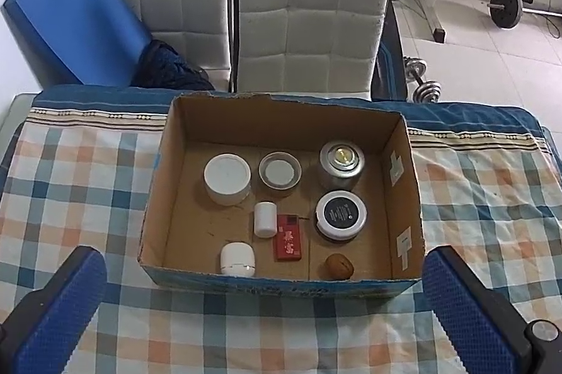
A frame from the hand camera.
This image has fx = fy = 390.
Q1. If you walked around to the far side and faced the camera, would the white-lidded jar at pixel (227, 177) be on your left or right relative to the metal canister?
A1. right

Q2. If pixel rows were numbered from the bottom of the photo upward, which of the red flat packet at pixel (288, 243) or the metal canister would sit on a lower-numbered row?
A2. the red flat packet

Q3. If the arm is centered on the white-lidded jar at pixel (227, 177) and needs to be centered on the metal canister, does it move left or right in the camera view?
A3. right

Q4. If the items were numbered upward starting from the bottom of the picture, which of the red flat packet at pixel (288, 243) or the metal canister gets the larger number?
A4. the metal canister

